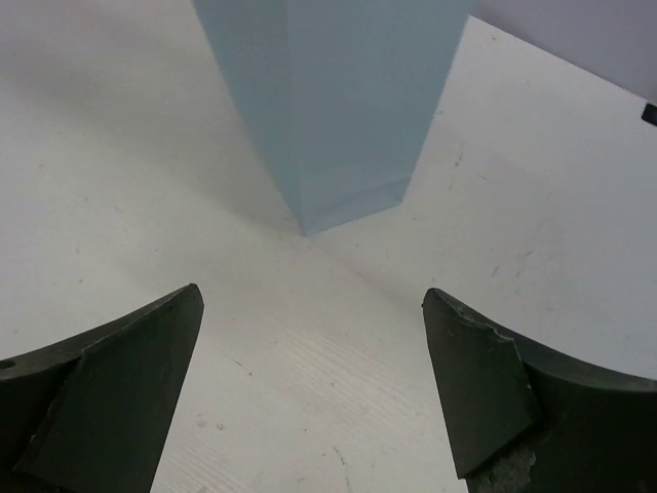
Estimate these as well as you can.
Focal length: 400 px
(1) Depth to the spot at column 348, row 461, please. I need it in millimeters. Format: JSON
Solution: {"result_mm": 330}
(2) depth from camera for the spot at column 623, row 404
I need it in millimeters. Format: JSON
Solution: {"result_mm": 50}
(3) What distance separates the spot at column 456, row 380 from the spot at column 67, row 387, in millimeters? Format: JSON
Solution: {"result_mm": 95}
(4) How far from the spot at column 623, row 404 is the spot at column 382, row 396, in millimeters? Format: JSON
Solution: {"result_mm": 321}
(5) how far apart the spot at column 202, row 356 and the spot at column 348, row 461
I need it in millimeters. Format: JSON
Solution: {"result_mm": 153}
